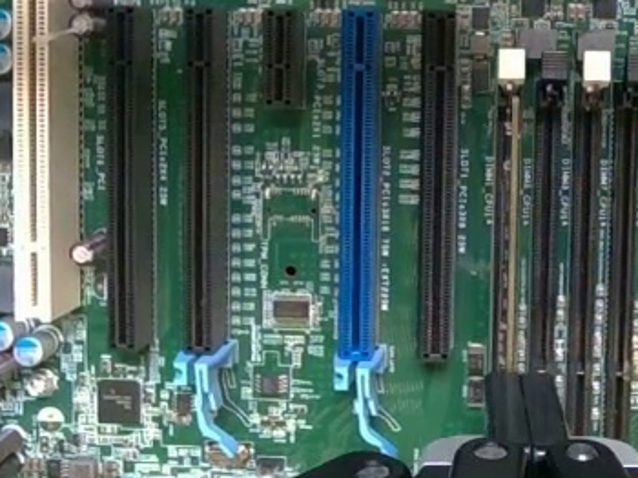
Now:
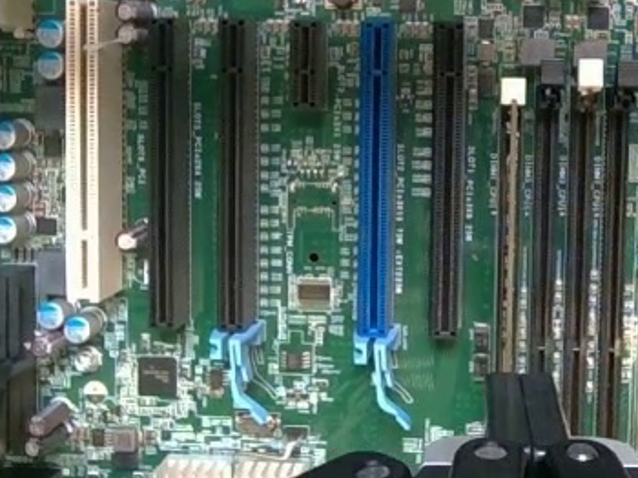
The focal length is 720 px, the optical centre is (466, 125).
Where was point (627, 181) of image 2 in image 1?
[637, 187]
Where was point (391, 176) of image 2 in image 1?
[375, 181]
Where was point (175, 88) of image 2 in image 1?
[136, 84]
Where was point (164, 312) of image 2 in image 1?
[125, 332]
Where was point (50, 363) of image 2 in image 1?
[0, 388]
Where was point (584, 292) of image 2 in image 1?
[589, 310]
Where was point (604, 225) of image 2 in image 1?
[611, 235]
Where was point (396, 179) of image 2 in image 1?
[381, 185]
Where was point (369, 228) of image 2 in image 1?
[351, 239]
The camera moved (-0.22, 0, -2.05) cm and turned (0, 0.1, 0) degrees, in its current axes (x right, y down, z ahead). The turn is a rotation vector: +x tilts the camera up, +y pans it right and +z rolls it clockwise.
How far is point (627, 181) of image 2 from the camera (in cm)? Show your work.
Match in image 1: (637, 187)
Lens distortion: small
With the camera's turn undone = (637, 187) rotated by (0, -0.1, 0) degrees = (636, 187)
Disparity in x = 636 − 627 = 9 px, too small to triangulate
Estimated depth ≈ 21.2 cm
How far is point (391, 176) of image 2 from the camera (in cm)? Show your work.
Match in image 1: (375, 181)
Lens distortion: small
With the camera's turn undone = (375, 181) rotated by (0, -0.1, 0) degrees = (374, 181)
Disparity in x = 374 − 391 = -17 px
Pixels from centre = 374 − 466 = -92 px
Depth = (focal length × move right − pixels from centre × move ahead) ÷ disparity = (720 × (-0.22) − (-92) × (-2.05)) ÷ (-17) = (-158.4 − 188.6) ÷ (-17) = -347 ÷ (-17) = 20.4 cm
